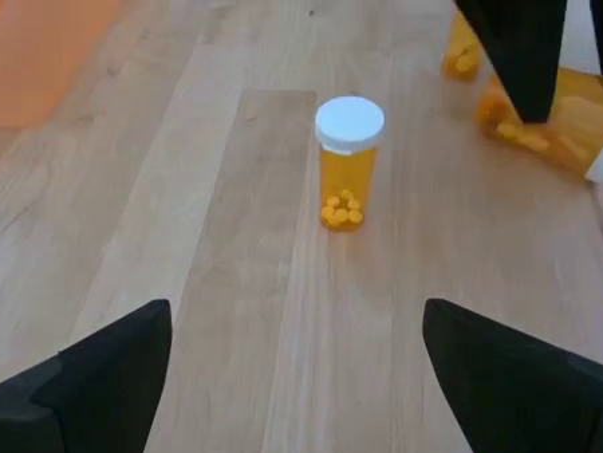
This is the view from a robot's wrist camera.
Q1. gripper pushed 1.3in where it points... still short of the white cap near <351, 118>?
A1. Yes

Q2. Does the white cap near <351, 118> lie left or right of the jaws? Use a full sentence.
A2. With the gripper as reference, the white cap near <351, 118> sits to the right.

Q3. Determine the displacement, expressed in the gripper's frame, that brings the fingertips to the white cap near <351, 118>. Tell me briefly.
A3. You'd move 1.0in right, 1.7in up and 3.0in forward.

